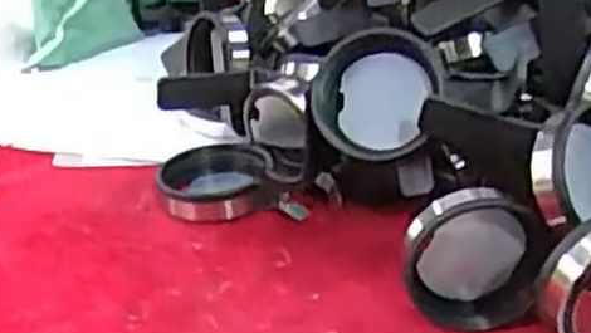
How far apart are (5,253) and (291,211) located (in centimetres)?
16.4

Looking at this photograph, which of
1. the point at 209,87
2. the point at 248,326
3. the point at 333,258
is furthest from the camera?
the point at 209,87

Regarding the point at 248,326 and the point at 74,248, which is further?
the point at 74,248

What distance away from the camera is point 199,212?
56.5 centimetres

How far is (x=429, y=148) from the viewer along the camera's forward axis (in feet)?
1.732

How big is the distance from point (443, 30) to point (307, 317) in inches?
7.11

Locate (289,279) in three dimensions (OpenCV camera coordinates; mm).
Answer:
(-3, 59, 517)

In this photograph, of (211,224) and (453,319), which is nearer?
(453,319)

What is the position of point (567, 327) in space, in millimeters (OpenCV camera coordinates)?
(116, 69, 431)

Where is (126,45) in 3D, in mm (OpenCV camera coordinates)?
(-141, -101, 818)

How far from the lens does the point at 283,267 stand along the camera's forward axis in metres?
0.527

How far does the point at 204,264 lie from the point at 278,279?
0.146 ft

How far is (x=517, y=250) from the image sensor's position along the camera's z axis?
49.1 centimetres

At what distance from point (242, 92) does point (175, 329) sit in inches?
7.33

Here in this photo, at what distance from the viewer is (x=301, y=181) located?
57.3 cm

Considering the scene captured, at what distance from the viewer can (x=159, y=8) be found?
84.4cm

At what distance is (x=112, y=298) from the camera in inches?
19.62

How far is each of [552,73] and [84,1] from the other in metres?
0.390

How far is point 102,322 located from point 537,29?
0.272 meters

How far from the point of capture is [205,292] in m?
0.506

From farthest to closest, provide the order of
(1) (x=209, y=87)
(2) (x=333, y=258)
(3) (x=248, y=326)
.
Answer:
(1) (x=209, y=87)
(2) (x=333, y=258)
(3) (x=248, y=326)

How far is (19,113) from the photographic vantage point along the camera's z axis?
74.3 centimetres

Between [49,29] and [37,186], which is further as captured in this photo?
[49,29]
